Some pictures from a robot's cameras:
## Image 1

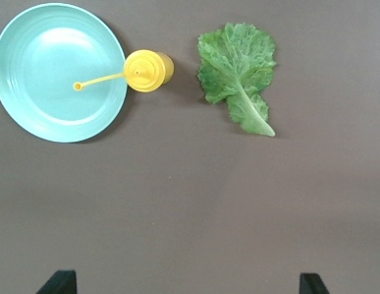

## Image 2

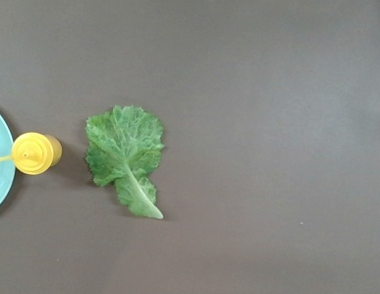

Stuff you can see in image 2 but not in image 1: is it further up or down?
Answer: up
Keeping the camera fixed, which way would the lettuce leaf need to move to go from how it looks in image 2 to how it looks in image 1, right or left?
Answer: right
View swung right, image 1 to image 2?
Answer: yes
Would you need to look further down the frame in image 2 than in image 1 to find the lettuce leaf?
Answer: yes
